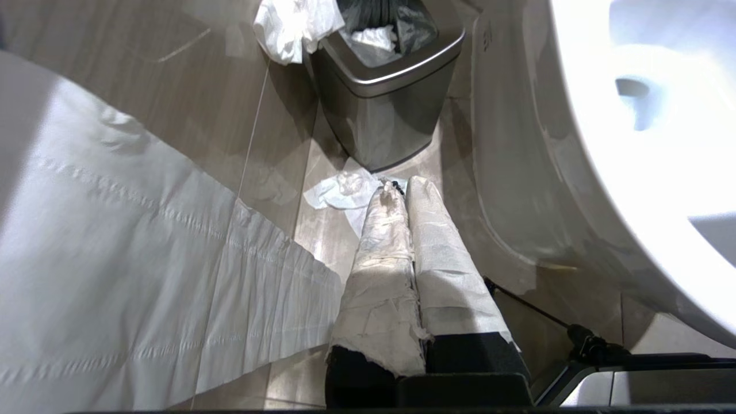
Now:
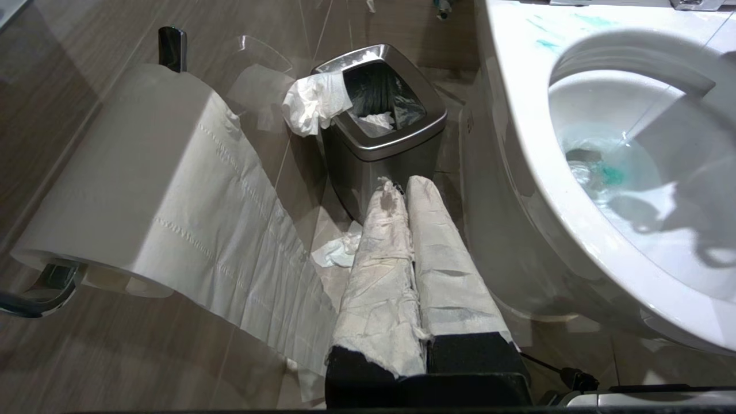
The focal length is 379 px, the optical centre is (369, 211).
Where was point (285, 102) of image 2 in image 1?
[257, 21]
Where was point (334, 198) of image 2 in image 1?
[327, 128]
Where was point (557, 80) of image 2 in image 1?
out of view
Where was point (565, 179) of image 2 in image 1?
[620, 141]
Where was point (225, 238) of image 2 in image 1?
[143, 311]
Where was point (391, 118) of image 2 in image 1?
[394, 34]
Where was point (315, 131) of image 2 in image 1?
[299, 57]
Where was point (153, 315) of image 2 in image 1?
hidden
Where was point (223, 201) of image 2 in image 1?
[128, 264]
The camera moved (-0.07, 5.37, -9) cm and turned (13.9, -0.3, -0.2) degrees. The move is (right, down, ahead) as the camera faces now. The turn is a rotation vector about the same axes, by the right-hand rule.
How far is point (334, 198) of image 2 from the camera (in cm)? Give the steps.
Same point in image 1: (327, 128)
Lens distortion: small
Without the rotation = (327, 128) rotated by (-13.9, 0.3, 0.2) degrees = (330, 221)
Disparity in y = 221 − 198 = 23 px
Pixels from centre = 221 − 211 = 10 px
Depth = (focal length × move down − pixels from centre × move ahead) / disparity = (379 × 5.37 − 10 × (-9)) / 23 = (2035.23 − (-90)) / 23 = 2125.23 / 23 = 92.4 cm
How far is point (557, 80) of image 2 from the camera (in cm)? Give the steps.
Same point in image 1: out of view, so can't triangulate
Depth ≈ 56.2 cm
